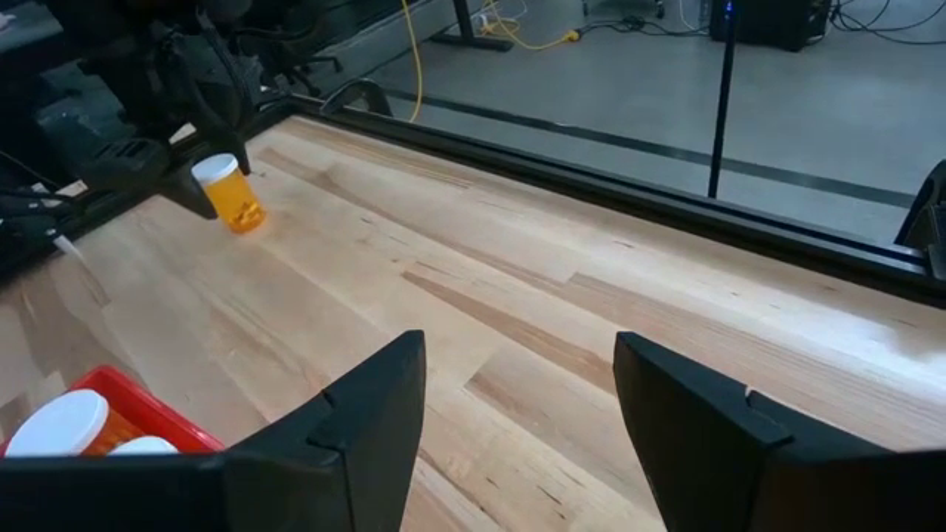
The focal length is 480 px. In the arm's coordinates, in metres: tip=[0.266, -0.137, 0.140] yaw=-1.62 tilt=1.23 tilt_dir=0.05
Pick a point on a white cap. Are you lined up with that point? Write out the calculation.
White cap: pixel (61, 429)
Where the gripper would land if lowered straight down: below the image
Offset right in the image ≈ -0.250 m
Offset up in the image ≈ 0.055 m
Image right, in the arm's axes = (cos(yaw), sin(yaw)) = (cos(-1.62), sin(-1.62)) = (-0.049, -0.999)
Image up, in the arm's axes = (-sin(yaw), cos(yaw)) = (0.999, -0.049)
Move = offset right × image right + offset up × image up = -0.250 × (-0.049, -0.999) + 0.055 × (0.999, -0.049) = (0.067, 0.247) m
New position = tip + move = (0.266, -0.137) + (0.067, 0.247) = (0.333, 0.110) m
Distance to move = √(0.067² + 0.247²) = 0.256 m
Lined up (within 0.02 m)? 0.256 ≥ 0.02, so no
